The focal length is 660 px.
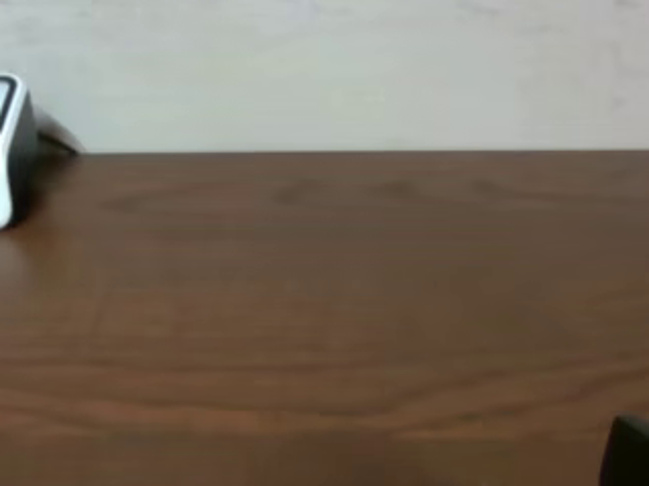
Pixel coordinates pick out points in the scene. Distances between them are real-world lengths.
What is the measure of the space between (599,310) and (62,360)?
1.042 ft

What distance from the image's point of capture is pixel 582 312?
16.41 inches

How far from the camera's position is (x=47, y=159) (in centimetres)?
58.3

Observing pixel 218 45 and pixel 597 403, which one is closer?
pixel 597 403

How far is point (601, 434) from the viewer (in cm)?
32.9

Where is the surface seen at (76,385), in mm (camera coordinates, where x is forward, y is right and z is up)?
(337, -132, -76)

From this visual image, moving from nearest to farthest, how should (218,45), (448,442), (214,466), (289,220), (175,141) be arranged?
(214,466) → (448,442) → (289,220) → (218,45) → (175,141)

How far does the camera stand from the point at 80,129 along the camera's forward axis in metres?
0.587

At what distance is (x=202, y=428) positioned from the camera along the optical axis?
317 millimetres

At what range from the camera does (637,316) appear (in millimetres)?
415

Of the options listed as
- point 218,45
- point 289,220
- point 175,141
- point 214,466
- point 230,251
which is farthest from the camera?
point 175,141

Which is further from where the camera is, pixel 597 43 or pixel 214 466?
pixel 597 43

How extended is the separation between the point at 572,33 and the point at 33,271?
1.530ft

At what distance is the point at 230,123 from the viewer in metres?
0.592

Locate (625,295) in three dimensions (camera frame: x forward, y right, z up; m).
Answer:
(0.432, 0.185, -0.033)

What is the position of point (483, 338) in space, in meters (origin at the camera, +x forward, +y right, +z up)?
(0.388, 0.089, -0.055)

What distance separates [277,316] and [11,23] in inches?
14.15

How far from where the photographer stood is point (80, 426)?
312 mm

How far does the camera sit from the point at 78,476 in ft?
0.941

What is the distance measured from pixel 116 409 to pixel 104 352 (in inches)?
1.85

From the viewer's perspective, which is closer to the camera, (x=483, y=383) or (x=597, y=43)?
(x=483, y=383)

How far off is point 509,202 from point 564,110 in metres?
0.125

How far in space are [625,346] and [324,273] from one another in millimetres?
180
